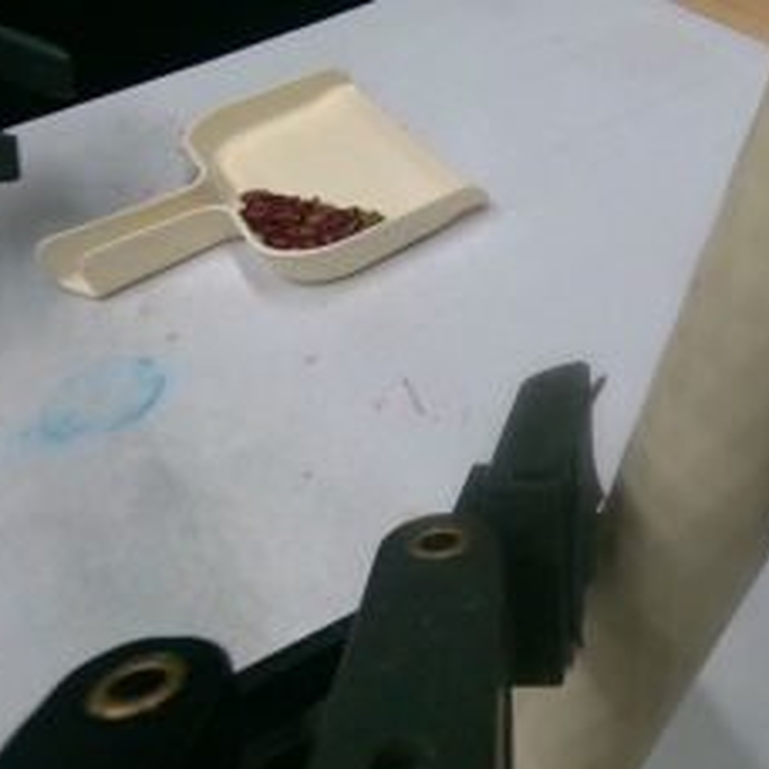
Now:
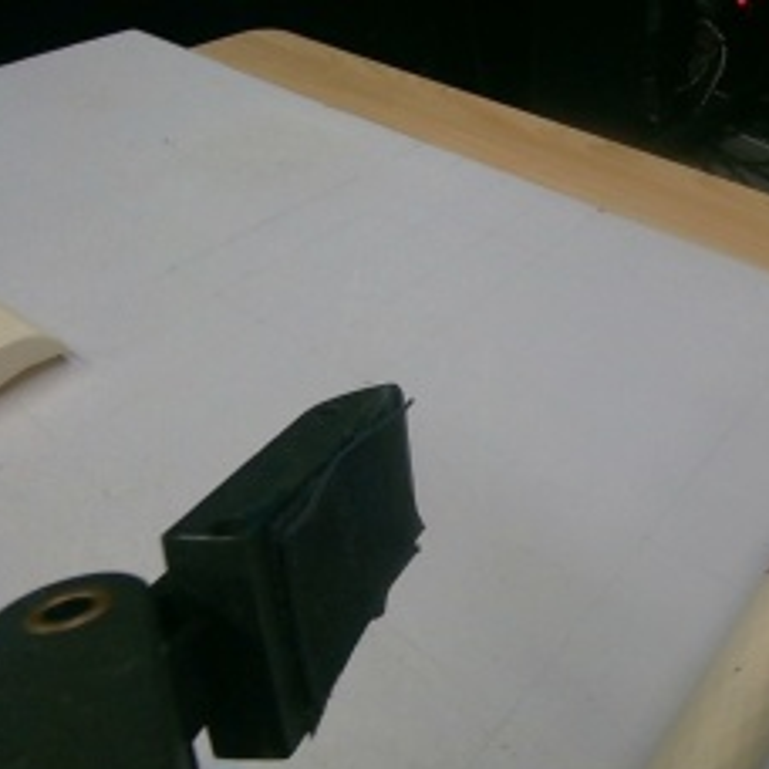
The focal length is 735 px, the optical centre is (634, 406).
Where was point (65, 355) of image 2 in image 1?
[486, 205]
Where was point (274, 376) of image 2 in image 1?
[634, 238]
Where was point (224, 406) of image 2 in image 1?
[595, 257]
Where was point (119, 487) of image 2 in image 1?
[521, 305]
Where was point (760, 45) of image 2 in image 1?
out of view
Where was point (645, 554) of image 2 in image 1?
out of view
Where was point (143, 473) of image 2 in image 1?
[537, 298]
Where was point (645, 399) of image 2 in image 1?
out of view
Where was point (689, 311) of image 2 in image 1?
out of view
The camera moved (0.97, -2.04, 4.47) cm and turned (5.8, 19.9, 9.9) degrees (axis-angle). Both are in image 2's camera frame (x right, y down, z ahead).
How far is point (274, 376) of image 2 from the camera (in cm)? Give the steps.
In image 1: (634, 238)
Lens distortion: small
With the camera's turn undone = (634, 238) rotated by (-5.8, -19.9, -9.9) degrees = (347, 332)
Parallax in x = 347 - 274 = 73 px
Pixels from centre = 347 - 634 = -287 px
Depth = (focal length × move right - pixels from centre × move ahead) / parallax = (735 × 0.97 - (-287) × 4.47) / 73 = (712.95 - (-1282.89)) / 73 = 1995.84 / 73 = 27.3 cm
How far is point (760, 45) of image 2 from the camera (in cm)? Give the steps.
In image 1: out of view, so can't triangulate
Depth ≈ 177.3 cm
